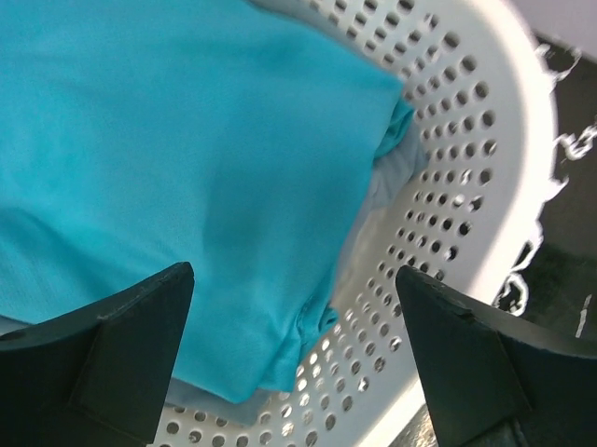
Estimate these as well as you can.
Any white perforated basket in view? Yes.
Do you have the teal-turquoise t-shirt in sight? Yes.
